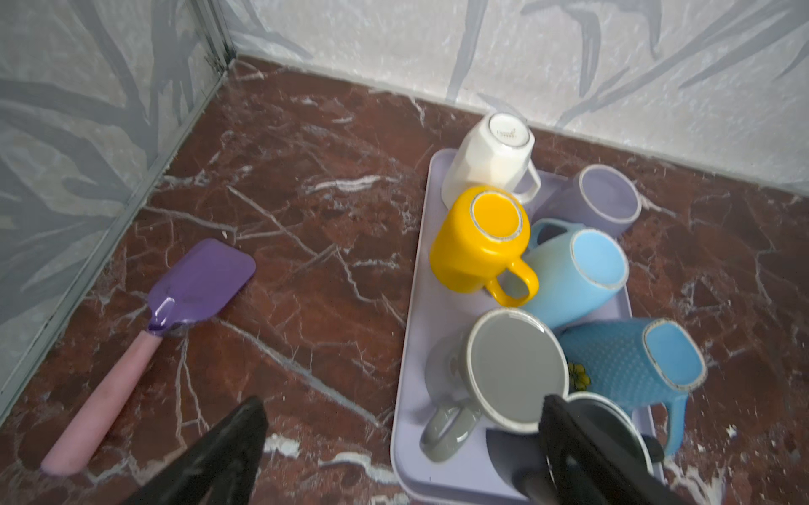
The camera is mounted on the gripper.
In the gripper's forward direction, the gap from the tips to the grey mug seen at (x=516, y=367) measures 8 centimeters.
Seen from the wrist camera, the grey mug seen at (x=516, y=367) is offset from the fingertips by 8 centimeters right.
With respect to the gripper tips, the lateral displacement of the purple spatula seen at (x=197, y=280) is 20 centimeters left.
The fingertips would come level with the purple spatula seen at (x=197, y=280) after a forward move of 18 centimeters.
